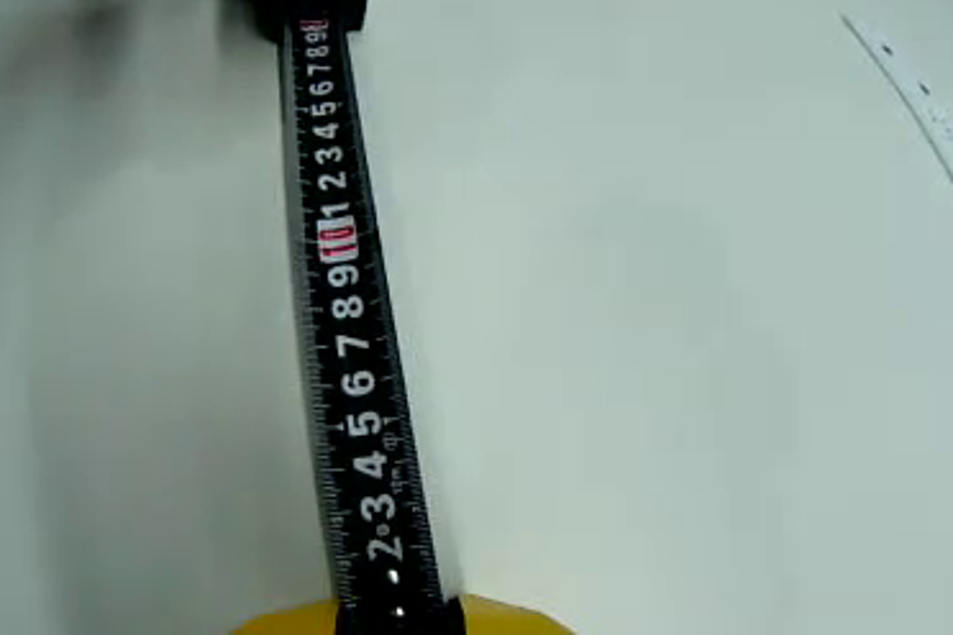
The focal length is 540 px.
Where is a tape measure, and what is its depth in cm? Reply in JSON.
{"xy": [372, 492], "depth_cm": 11.7}
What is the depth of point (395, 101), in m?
0.17
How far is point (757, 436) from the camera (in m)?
0.14
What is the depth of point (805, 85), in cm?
18.1
